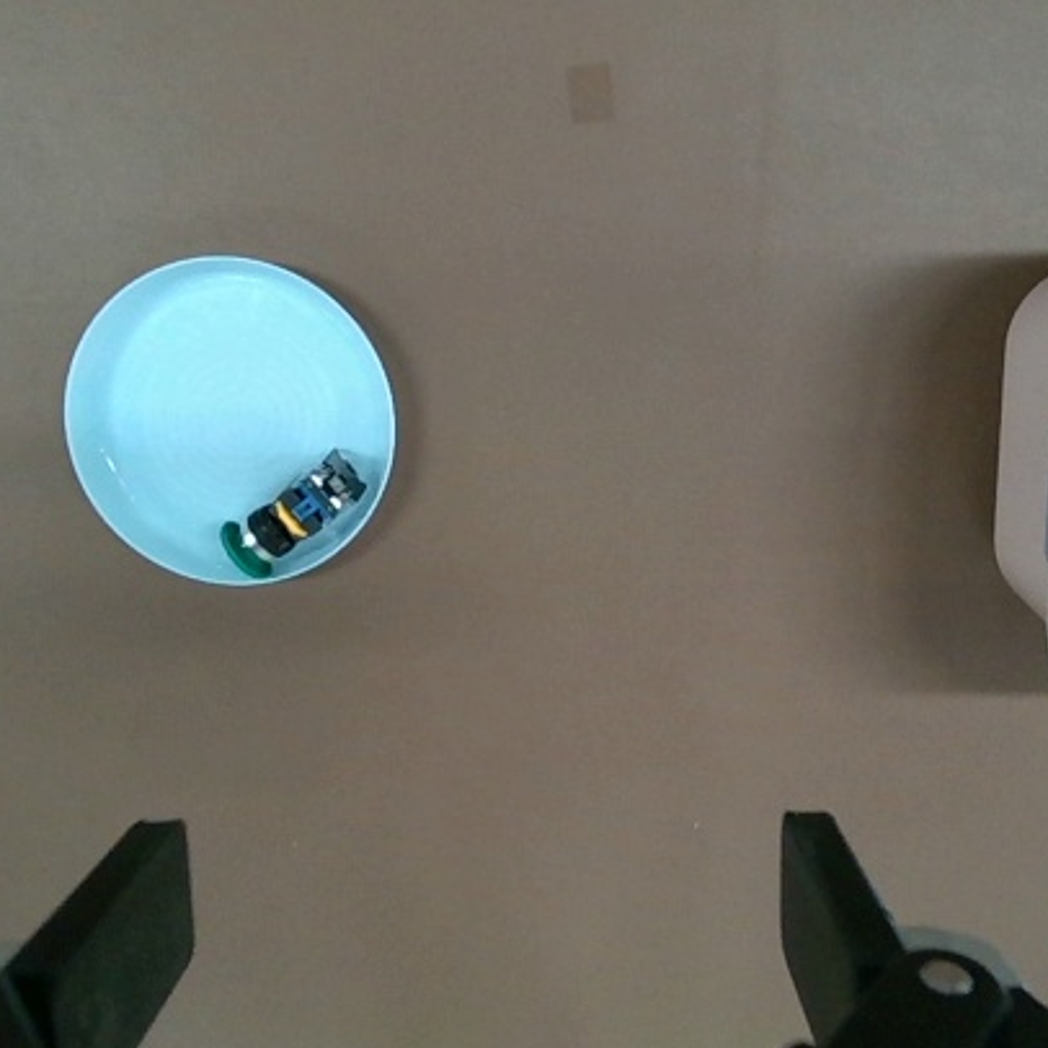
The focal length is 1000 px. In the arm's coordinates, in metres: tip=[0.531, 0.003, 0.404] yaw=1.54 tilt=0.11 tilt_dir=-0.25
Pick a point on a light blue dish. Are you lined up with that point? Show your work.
Light blue dish: pixel (223, 372)
Where the gripper would land: (555, 424)
Gap right in the image ≈ -0.186 m
Gap up in the image ≈ 0.033 m
Image right, in the arm's axes = (cos(yaw), sin(yaw)) = (cos(1.54), sin(1.54)) = (0.031, 1.000)
Image up, in the arm's axes = (-sin(yaw), cos(yaw)) = (-1.000, 0.031)
Move = gap right × image right + gap up × image up = -0.186 × (0.031, 1.000) + 0.033 × (-1.000, 0.031) = (-0.039, -0.185) m
Target = tip + move = (0.531, 0.003) + (-0.039, -0.185) = (0.492, -0.182) m
Distance to move = √((-0.039)² + (-0.185)²) = 0.189 m
Lined up (within 0.02 m)? 0.189 ≥ 0.02, so no
